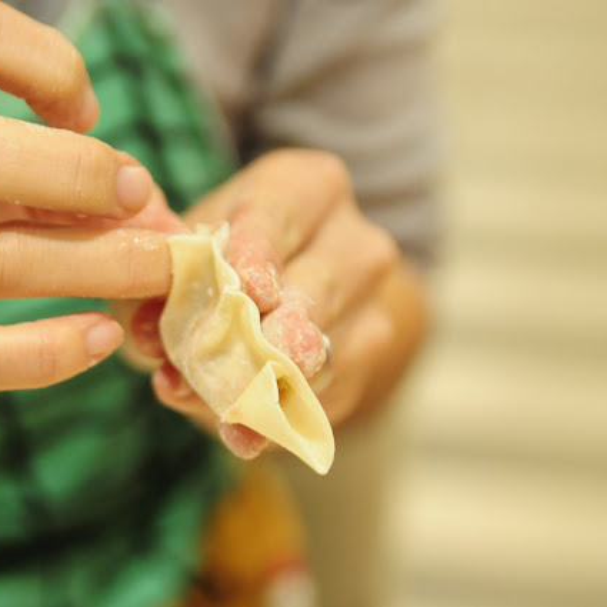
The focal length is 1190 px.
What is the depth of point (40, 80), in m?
0.286
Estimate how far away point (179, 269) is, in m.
0.308
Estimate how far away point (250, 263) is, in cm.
30.5
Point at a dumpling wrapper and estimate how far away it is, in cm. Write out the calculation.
Position in the image: (237, 353)
Endpoints: (169, 239), (320, 473)
Span in pixels = √((320 − 169)² + (473 − 239)²) = 278 px
Physical span ≈ 7.2 cm
Distance = focal length × physical span ÷ span in pixels = 1190 × 7.2 ÷ 278 = 30.8 cm
